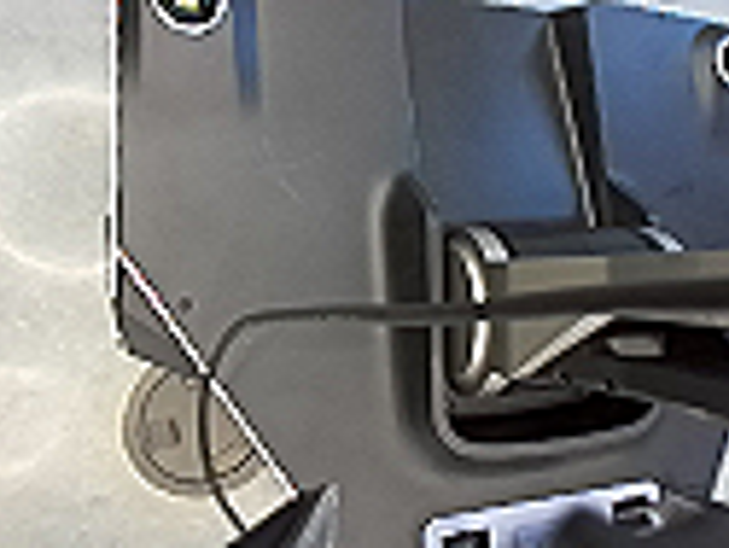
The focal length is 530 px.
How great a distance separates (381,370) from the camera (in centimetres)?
39.8

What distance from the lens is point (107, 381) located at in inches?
27.23

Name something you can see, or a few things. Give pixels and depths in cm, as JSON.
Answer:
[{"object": "round metal floor cover", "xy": [177, 440], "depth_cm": 64.5}]

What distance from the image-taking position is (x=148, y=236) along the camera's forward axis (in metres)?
0.387

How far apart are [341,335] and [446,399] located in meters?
0.091

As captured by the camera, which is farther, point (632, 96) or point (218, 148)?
point (632, 96)

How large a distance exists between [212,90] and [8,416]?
1.674ft

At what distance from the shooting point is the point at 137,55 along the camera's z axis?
1.304 feet

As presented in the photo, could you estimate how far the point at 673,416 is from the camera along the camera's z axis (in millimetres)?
462

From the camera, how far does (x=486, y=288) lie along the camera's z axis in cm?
34.3

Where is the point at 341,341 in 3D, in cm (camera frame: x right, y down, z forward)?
(-1.7, 5.0, 39.8)

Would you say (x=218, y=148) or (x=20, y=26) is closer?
(x=218, y=148)

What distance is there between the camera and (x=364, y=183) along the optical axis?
422 mm

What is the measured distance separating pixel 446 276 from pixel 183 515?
52.7 centimetres

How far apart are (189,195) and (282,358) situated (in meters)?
0.137

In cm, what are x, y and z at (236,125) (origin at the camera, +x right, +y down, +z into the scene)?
(-9.6, -11.2, 40.9)

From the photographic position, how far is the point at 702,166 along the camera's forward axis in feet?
1.689

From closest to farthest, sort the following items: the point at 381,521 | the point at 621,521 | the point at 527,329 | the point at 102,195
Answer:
the point at 527,329, the point at 381,521, the point at 621,521, the point at 102,195
